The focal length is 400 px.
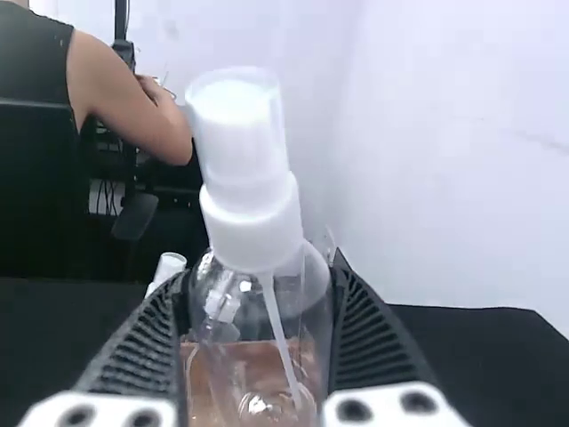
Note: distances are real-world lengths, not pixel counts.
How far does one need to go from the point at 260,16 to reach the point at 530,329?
3.832 ft

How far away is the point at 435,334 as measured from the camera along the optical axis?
47.7 centimetres

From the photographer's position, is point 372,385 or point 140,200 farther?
point 140,200

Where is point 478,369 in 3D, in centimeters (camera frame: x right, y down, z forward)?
(21.4, 17.2, 43.5)

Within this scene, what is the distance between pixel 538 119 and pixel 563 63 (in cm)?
8.4

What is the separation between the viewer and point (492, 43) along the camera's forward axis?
0.718 metres

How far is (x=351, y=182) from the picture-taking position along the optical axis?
122.5 cm

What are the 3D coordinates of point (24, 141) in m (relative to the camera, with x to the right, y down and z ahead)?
(-0.380, -0.101, 0.605)

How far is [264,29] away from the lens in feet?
4.331

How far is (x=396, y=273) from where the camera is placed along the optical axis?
0.962 metres

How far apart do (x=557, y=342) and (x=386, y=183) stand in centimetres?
58.7

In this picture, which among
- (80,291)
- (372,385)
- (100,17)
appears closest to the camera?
(372,385)

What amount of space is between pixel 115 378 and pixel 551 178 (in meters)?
0.667

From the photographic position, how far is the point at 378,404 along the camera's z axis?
0.251 ft

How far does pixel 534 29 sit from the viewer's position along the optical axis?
634 millimetres

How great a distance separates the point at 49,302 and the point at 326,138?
1.155 meters

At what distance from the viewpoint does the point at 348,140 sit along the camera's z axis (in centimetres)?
126.8

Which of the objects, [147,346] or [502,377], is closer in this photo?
[147,346]

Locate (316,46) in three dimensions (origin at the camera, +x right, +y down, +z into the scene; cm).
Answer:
(12.5, -54.0, 134.4)

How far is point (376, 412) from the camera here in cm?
7.5

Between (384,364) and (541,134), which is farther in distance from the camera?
(541,134)

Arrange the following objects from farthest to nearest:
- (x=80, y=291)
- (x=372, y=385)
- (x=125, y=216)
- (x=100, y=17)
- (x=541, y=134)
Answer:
(x=100, y=17) → (x=125, y=216) → (x=541, y=134) → (x=80, y=291) → (x=372, y=385)

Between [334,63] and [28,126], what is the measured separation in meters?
1.001
